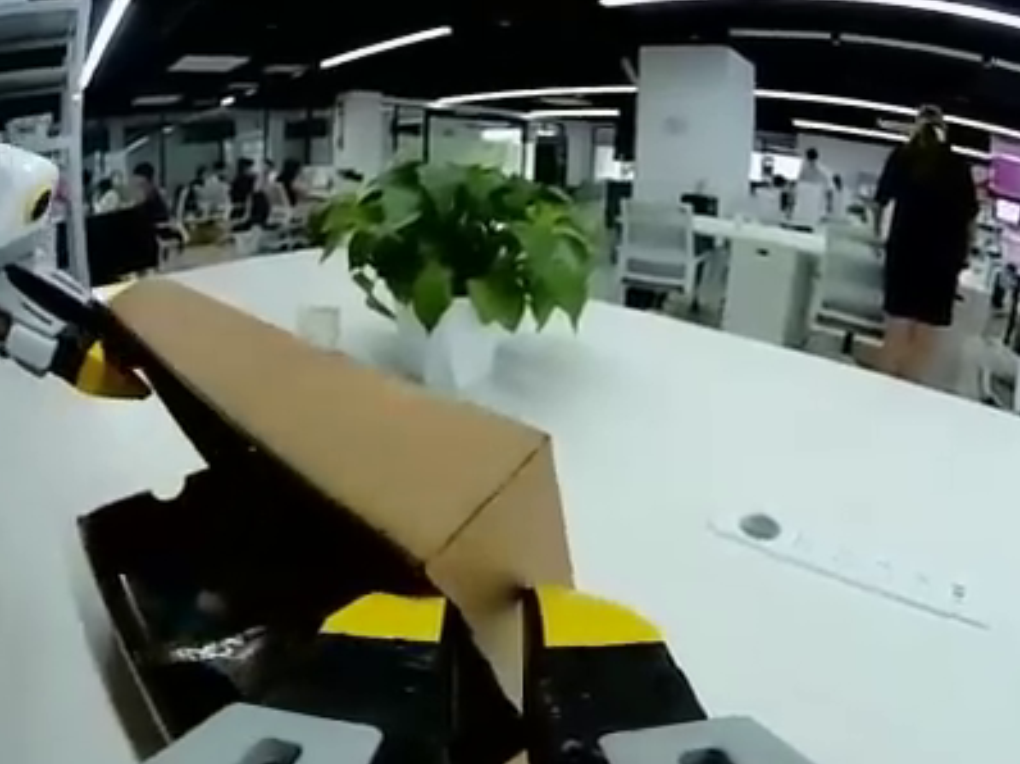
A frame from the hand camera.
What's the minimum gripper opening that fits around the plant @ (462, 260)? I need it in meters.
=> 0.172 m
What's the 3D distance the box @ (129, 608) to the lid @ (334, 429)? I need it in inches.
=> 10.5 in
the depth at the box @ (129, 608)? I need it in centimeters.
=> 25.2 cm
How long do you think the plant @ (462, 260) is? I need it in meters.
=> 0.376 m
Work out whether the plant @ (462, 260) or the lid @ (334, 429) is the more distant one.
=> the plant
